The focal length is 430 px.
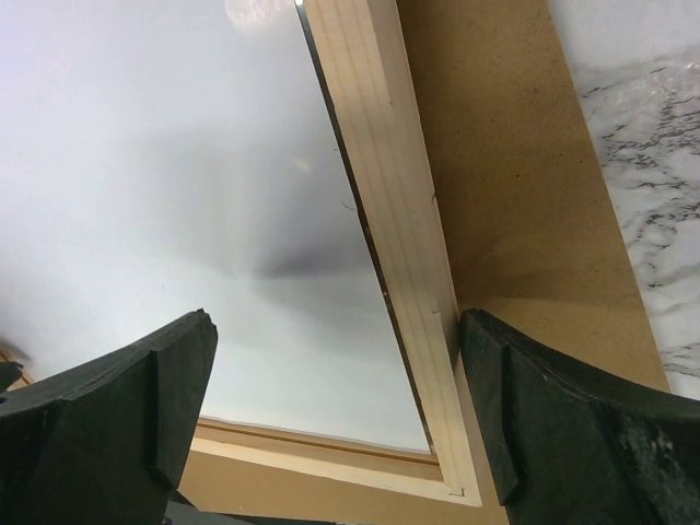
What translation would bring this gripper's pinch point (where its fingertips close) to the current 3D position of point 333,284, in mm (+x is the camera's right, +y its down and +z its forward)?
(-2, -12, 18)

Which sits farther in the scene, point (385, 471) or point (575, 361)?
point (385, 471)

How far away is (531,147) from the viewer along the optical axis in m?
0.125

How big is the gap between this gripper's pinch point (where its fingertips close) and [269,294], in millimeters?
45

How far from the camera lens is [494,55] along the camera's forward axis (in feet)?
0.377

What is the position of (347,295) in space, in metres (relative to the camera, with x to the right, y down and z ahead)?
(-0.002, 0.012, 0.168)

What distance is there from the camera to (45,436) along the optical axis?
0.221 feet

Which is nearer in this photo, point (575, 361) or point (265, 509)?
point (575, 361)

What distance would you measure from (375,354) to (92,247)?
14.8 cm

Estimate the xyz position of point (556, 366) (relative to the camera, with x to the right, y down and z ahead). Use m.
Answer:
(0.043, 0.022, 0.091)

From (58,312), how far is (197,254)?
0.448 ft

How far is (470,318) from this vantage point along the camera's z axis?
135mm

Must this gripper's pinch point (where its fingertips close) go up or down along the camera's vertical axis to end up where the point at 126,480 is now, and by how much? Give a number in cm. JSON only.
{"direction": "down", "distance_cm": 2.7}

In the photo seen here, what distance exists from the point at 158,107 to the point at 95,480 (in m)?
0.121

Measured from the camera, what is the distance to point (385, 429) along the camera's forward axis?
207mm

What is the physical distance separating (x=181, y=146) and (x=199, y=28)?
0.138 ft

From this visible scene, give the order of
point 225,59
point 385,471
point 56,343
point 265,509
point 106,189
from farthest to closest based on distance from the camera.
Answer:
1. point 265,509
2. point 56,343
3. point 385,471
4. point 106,189
5. point 225,59

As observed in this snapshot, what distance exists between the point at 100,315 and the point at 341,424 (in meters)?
0.150

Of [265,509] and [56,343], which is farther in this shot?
[265,509]

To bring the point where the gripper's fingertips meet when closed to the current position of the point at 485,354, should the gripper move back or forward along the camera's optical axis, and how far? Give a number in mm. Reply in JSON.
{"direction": "back", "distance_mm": 27}

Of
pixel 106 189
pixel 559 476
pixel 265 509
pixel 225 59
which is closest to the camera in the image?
pixel 559 476

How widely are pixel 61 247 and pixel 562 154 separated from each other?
231mm

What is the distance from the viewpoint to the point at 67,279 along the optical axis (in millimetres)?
233

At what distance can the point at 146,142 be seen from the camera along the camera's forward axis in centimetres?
16.1

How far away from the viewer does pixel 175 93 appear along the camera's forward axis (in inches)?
5.70

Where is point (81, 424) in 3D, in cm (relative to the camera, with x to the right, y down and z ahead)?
(-4.9, 2.9, 7.6)

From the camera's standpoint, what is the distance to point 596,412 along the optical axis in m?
0.066
